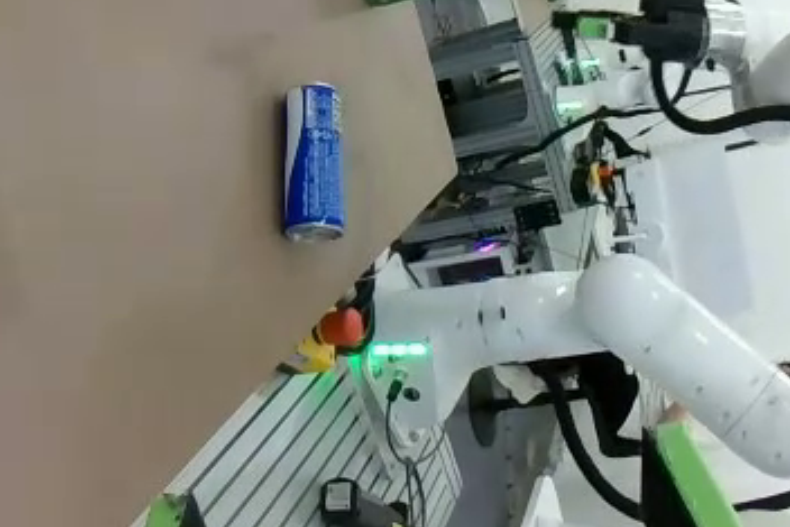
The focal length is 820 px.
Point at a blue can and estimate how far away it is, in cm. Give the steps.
Pixel: (310, 108)
Opposite edges: (314, 84), (314, 238)
Apparent size = 238 − 84 = 154 px
True size ≈ 13.6 cm
Depth = focal length × true size ÷ apparent size = 820 × 13.6 ÷ 154 = 72.4 cm
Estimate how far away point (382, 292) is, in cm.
107.3
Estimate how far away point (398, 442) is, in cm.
105.6
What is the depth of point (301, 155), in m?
0.685
